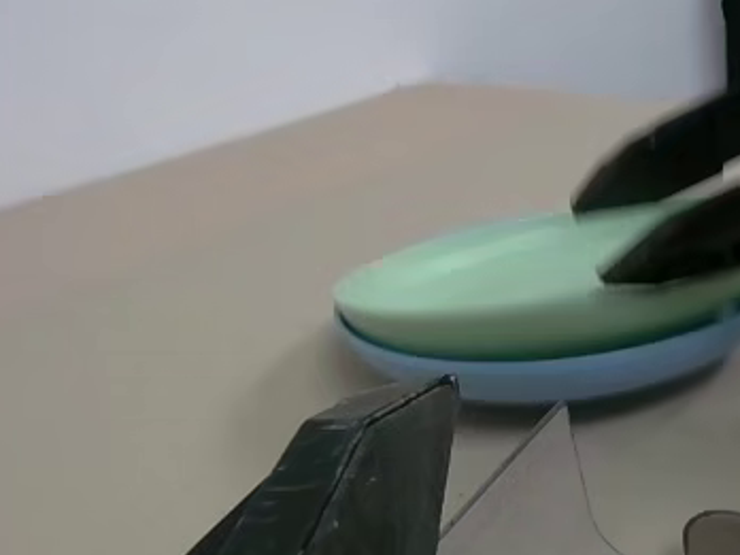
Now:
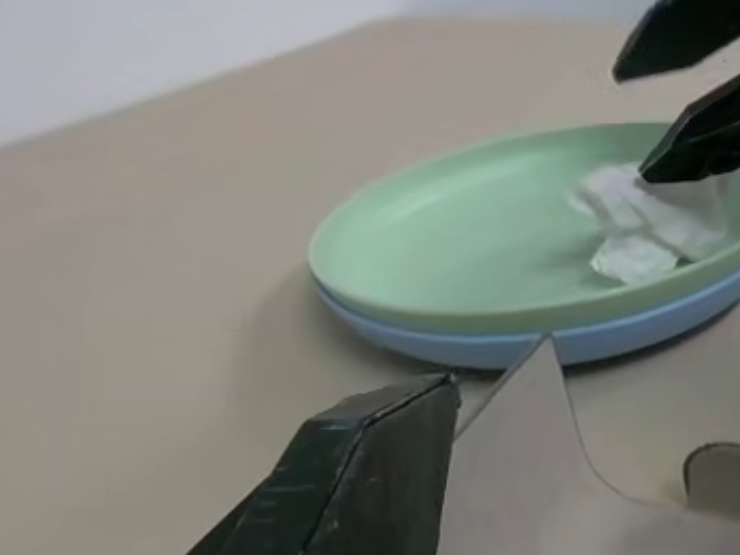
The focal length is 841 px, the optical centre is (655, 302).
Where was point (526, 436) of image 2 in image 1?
[539, 498]
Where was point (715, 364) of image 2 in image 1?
[716, 436]
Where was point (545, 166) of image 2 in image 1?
[561, 239]
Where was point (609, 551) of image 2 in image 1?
out of view
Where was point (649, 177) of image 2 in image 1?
moved
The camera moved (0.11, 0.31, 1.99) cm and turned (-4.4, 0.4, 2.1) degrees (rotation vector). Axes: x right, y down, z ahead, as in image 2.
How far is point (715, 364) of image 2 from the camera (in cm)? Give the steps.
In image 1: (716, 436)
Lens distortion: small
Corrected for the turn = (716, 436) rotated by (4.4, -0.4, -2.1) degrees = (713, 368)
Disparity in y = 368 - 364 = 4 px, too small to triangulate
Depth: about 27.2 cm
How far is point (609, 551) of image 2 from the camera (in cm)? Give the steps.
In image 1: out of view, so can't triangulate
Depth: about 20.8 cm
